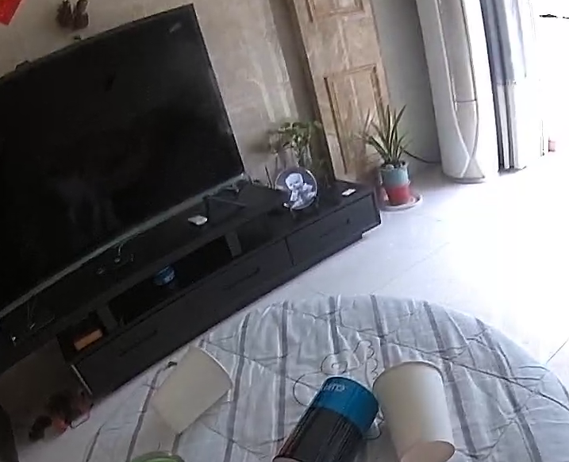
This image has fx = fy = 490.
(1) distance camera the dark blue can
(in metres)
Solution: It's about 0.41 meters away.
(2) distance from pixel (322, 419) to pixel (474, 27)? (in metres)
Solution: Somewhere around 2.64 meters.
(3) Checking: how far is pixel (92, 124) from pixel (351, 139)? (in metres)
Solution: It's about 1.39 meters.
